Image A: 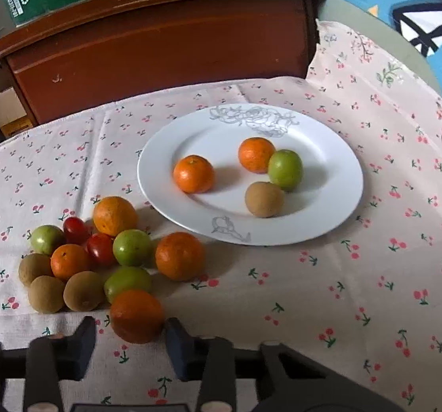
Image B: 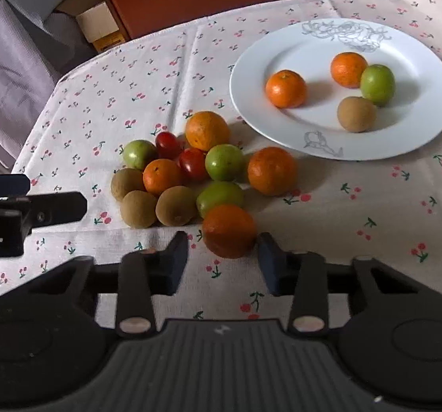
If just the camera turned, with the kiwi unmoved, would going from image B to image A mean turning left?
No.
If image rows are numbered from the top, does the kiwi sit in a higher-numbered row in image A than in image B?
Yes.
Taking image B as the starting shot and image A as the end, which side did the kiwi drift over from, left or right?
Right.
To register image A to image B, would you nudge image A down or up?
Up.
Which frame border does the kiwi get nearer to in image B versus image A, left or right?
Right.
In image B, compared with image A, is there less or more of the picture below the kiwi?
More.
